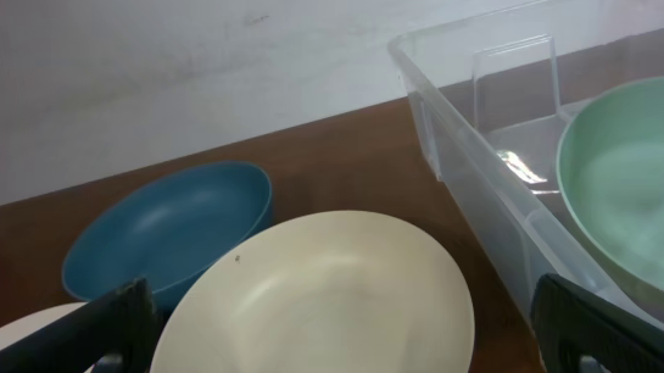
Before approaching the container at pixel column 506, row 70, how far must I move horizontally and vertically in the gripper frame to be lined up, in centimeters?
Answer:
right: 17.7 and down: 3.5
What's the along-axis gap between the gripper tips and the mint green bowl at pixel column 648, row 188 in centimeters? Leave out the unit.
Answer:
11.6
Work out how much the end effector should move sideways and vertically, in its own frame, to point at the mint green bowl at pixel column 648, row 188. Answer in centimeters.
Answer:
right: 16.6 and down: 3.8
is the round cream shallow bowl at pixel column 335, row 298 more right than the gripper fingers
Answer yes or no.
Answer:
no
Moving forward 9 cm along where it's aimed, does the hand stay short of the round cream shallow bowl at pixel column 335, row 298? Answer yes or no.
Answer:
yes
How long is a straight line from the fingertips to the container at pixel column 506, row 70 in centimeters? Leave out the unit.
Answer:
41.5
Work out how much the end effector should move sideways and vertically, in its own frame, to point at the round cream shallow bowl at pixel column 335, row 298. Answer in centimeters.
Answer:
left: 1.0 and down: 16.4
